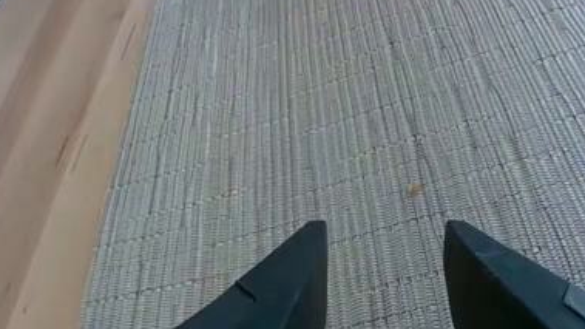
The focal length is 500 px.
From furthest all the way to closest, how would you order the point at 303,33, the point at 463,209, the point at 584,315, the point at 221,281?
the point at 303,33
the point at 221,281
the point at 463,209
the point at 584,315

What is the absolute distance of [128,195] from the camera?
232mm

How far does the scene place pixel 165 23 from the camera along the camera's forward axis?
311 millimetres

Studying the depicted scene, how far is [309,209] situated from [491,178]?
67 millimetres

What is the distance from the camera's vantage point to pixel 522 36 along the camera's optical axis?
0.615 feet

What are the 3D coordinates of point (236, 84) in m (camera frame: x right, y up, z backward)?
(-0.026, 0.039, -0.249)

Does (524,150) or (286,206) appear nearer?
(524,150)

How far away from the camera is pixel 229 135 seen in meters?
0.230

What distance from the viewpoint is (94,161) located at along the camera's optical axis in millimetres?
257

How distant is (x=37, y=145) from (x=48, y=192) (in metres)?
0.042

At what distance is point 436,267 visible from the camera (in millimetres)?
155

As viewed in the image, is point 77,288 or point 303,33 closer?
point 77,288

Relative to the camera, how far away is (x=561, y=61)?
173mm

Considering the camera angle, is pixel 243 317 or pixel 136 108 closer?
pixel 243 317

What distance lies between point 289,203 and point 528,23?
118 millimetres

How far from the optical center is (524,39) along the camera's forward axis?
0.610ft

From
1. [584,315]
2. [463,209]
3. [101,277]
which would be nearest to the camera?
[584,315]

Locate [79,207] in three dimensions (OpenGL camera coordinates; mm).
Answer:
(-96, -20, -240)

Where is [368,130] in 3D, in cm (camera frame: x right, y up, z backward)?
(3.1, 1.4, -19.9)

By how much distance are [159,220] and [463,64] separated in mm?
140

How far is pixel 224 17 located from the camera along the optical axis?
0.291 meters

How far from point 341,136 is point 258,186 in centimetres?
3.9

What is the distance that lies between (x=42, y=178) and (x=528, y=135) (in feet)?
0.750
